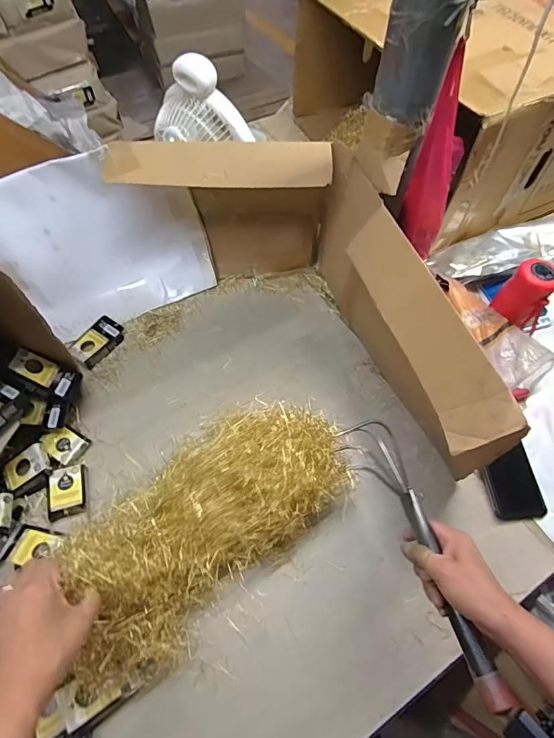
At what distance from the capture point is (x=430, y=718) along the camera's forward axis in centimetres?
95.7

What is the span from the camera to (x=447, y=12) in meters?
0.461

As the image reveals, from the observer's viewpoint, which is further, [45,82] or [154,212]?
[45,82]

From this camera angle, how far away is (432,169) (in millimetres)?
654

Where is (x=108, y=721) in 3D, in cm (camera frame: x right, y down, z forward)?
(-20.0, 42.0, 49.5)

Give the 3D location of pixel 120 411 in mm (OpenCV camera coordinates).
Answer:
(-270, 73, 716)

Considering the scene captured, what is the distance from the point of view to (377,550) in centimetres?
60.3

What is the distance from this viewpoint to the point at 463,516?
641 mm

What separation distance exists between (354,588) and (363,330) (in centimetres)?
43.7

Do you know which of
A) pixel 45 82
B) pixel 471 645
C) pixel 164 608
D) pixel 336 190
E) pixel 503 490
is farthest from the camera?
pixel 45 82

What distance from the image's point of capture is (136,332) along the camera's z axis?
79.7 centimetres

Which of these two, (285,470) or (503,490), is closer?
(285,470)

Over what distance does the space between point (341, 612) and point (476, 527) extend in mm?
242

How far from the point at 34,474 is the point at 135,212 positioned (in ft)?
1.588

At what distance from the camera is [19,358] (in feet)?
2.047

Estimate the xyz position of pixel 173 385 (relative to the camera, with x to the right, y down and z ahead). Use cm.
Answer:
(-18.4, 2.9, 73.7)

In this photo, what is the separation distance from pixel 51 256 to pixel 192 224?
0.266 m

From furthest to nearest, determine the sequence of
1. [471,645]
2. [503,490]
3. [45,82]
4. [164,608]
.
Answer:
[45,82] > [503,490] > [164,608] > [471,645]

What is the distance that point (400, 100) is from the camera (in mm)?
542

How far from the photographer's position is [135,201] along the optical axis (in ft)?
2.487

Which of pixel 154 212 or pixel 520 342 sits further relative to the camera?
pixel 154 212

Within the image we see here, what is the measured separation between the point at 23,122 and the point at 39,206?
518 millimetres

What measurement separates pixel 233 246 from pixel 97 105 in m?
1.434
